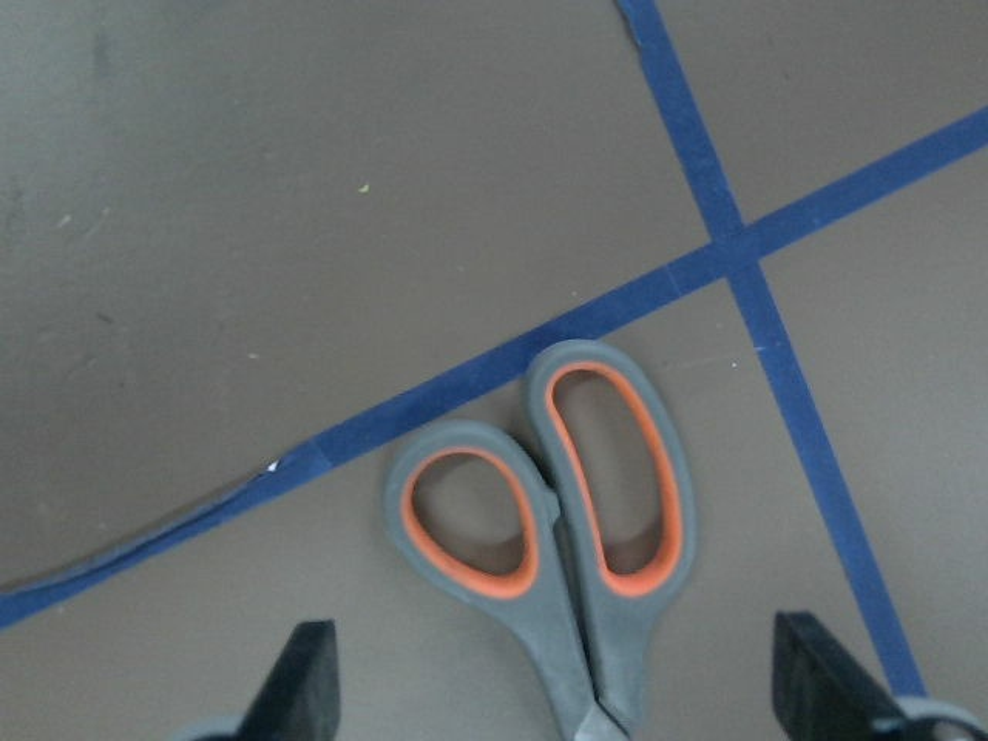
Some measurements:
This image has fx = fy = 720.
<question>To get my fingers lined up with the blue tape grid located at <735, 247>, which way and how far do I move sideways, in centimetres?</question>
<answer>5.1 to the right</answer>
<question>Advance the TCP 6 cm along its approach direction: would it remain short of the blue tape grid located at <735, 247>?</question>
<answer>No.</answer>
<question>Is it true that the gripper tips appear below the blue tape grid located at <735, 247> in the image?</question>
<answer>Yes.</answer>
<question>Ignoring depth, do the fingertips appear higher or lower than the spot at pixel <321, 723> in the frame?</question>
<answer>Higher.</answer>
